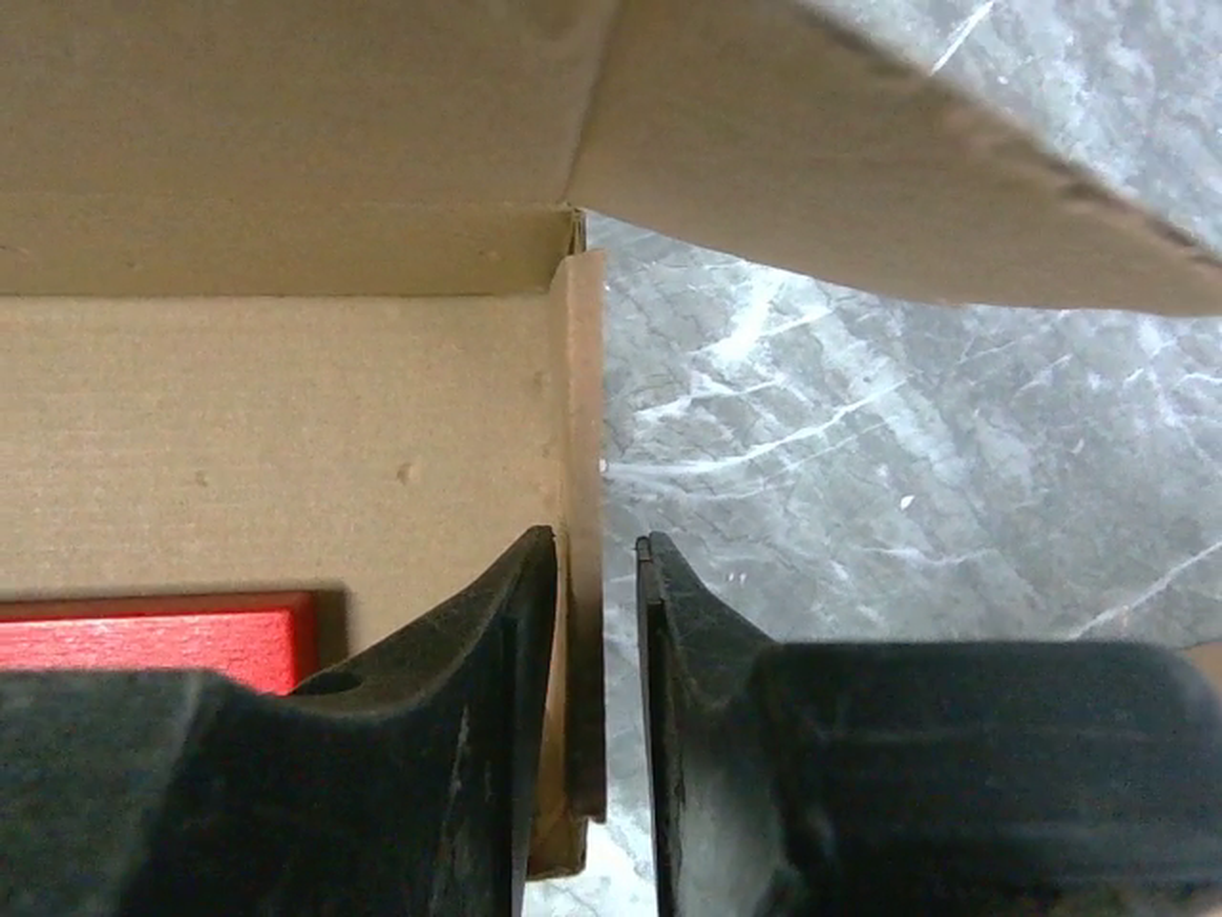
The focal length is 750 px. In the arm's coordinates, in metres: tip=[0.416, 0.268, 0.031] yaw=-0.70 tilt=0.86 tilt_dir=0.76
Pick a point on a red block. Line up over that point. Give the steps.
Red block: at (256, 639)
Spot straight below the gripper: (600, 525)
Gap right in the image ≈ -0.067 m
Gap up in the image ≈ -0.018 m
Image right, in the arm's axes = (cos(yaw), sin(yaw)) = (cos(-0.70), sin(-0.70)) = (0.765, -0.644)
Image up, in the arm's axes = (-sin(yaw), cos(yaw)) = (0.644, 0.765)
Move = gap right · image right + gap up · image up = -0.067 · (0.765, -0.644) + (-0.018) · (0.644, 0.765) = (-0.063, 0.029) m
New position = tip + move = (0.416, 0.268) + (-0.063, 0.029) = (0.353, 0.297) m
Distance to move = √((-0.063)² + 0.029²) = 0.069 m
Lined up before the move (within 0.02 m)? 0.069 ≥ 0.02, so no
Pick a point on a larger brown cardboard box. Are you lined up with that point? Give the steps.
Larger brown cardboard box: at (298, 285)
Spot straight below the gripper: (600, 525)
Gap right in the image ≈ -0.062 m
Gap up in the image ≈ 0.050 m
Image right, in the arm's axes = (cos(yaw), sin(yaw)) = (cos(-0.70), sin(-0.70)) = (0.765, -0.644)
Image up, in the arm's axes = (-sin(yaw), cos(yaw)) = (0.644, 0.765)
Move = gap right · image right + gap up · image up = -0.062 · (0.765, -0.644) + 0.050 · (0.644, 0.765) = (-0.015, 0.078) m
New position = tip + move = (0.416, 0.268) + (-0.015, 0.078) = (0.401, 0.346) m
Distance to move = √((-0.015)² + 0.078²) = 0.079 m
Lined up (within 0.02 m)? 0.079 ≥ 0.02, so no
